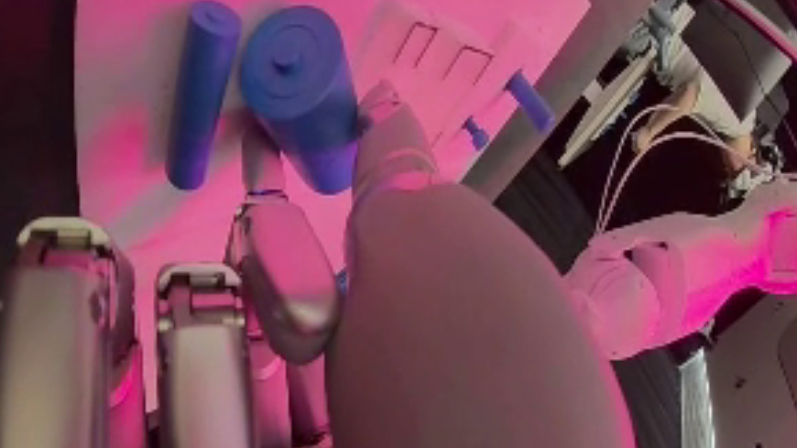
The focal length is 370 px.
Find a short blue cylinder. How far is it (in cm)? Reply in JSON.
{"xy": [212, 34], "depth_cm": 8.4}
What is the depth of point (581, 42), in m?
0.361
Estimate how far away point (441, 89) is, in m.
0.175
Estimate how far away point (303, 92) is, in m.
0.105
